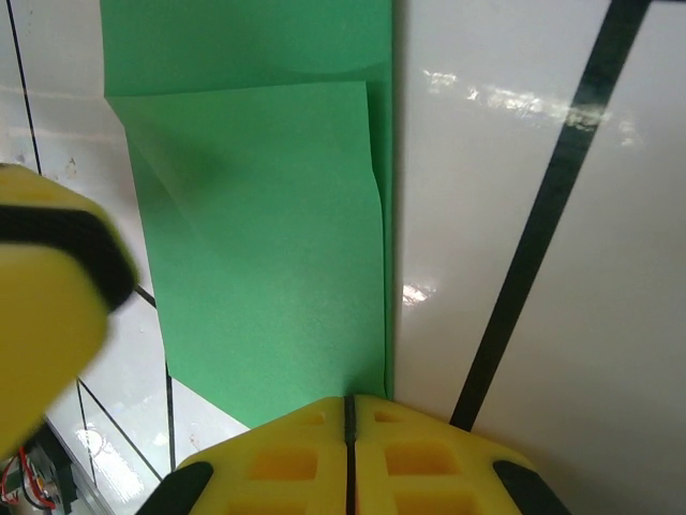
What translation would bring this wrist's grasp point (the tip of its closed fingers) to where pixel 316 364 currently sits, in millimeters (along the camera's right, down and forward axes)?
(-8, -11, 3)

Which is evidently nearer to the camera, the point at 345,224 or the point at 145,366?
the point at 345,224

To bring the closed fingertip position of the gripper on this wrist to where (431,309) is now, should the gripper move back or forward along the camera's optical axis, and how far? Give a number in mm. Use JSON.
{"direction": "back", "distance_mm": 19}

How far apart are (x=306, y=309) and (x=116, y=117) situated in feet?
0.289

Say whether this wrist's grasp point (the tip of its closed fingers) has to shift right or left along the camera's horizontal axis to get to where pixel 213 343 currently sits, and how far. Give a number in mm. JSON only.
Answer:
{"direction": "left", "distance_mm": 40}

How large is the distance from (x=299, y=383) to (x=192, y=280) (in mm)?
45

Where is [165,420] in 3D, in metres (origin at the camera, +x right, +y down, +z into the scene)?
(-0.071, 0.064, 0.169)

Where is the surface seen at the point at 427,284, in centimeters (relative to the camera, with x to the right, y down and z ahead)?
(1.5, 0.4, 7.4)

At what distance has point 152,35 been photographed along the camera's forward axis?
0.102 m

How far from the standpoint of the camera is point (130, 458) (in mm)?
216

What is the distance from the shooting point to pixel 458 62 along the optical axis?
6.0 cm

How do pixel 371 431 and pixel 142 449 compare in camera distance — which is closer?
pixel 371 431

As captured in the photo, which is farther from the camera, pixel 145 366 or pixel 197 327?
pixel 145 366

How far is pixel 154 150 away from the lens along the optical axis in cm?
11.5

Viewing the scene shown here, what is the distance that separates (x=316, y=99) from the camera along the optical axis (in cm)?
7.5

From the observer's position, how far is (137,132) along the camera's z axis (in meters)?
0.119

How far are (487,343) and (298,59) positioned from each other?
5.9 centimetres

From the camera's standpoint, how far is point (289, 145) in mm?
82

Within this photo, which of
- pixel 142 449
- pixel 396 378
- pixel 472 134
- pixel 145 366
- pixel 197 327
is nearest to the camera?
pixel 472 134

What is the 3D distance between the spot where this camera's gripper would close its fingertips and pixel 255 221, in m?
0.049

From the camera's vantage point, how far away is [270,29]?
7.8 cm

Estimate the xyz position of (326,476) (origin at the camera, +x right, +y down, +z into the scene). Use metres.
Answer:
(-0.002, 0.031, 0.060)

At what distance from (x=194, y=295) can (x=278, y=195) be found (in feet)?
0.168

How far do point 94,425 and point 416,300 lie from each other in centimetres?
24.7

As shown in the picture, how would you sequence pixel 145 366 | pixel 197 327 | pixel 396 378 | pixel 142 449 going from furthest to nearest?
1. pixel 142 449
2. pixel 145 366
3. pixel 197 327
4. pixel 396 378

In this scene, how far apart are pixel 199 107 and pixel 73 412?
25.6 cm

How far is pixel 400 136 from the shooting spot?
0.227 feet
